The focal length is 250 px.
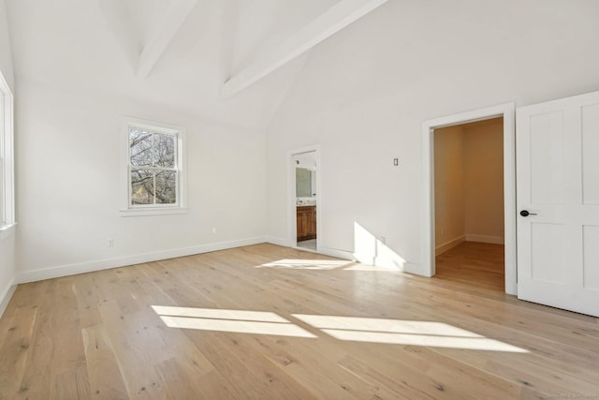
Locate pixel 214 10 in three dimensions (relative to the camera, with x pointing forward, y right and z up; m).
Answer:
(3.66, -1.23, 2.74)

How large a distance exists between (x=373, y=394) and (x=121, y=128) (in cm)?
481

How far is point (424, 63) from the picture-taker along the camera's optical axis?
11.1 ft

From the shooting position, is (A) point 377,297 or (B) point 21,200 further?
(B) point 21,200

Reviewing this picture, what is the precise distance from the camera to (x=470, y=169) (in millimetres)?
6117

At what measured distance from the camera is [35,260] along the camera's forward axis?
3434mm

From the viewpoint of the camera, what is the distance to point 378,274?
11.9ft

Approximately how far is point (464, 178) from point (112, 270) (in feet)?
24.5

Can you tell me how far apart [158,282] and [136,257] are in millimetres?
1251

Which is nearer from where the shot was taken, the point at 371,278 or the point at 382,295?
the point at 382,295

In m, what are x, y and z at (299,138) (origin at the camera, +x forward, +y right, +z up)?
(5.32, -0.01, 1.30)

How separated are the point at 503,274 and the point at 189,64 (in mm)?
5685

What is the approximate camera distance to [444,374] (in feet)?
5.16

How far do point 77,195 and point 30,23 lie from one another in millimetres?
2142

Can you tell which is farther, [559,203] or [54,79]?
[54,79]

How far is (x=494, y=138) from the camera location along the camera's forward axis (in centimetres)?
578

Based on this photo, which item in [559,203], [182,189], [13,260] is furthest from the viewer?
[182,189]

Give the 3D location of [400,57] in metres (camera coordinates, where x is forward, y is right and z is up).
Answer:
(3.59, 1.43, 2.02)

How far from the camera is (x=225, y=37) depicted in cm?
404

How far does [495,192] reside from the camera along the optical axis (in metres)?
5.77

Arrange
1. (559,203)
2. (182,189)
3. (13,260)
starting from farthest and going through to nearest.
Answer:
(182,189) → (13,260) → (559,203)

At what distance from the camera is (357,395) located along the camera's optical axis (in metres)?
1.41

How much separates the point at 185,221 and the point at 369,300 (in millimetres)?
3699
